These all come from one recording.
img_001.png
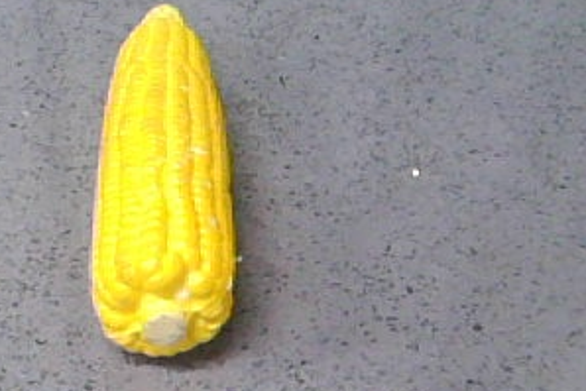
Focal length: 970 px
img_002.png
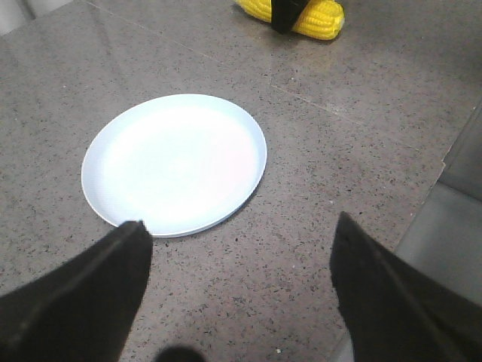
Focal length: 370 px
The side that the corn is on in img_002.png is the right.
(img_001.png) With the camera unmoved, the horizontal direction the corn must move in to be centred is right.
